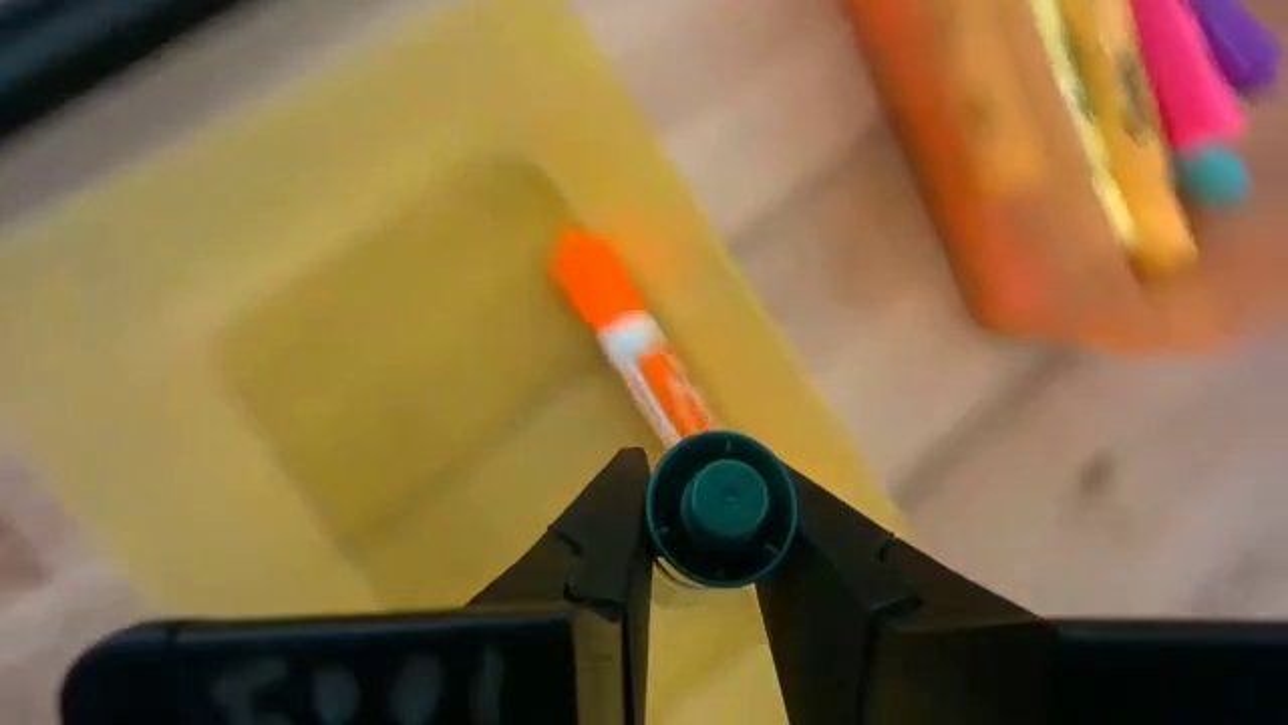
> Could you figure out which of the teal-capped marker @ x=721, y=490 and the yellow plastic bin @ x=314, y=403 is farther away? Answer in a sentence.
Between the teal-capped marker @ x=721, y=490 and the yellow plastic bin @ x=314, y=403, the object deeper in the scene is the yellow plastic bin.
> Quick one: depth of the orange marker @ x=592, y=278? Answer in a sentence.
Relative to the camera, the orange marker @ x=592, y=278 sits at a depth of 18.3 cm.
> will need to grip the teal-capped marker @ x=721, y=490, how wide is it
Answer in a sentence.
A grasp on the teal-capped marker @ x=721, y=490 requires a jaw opening of about 1.9 cm.
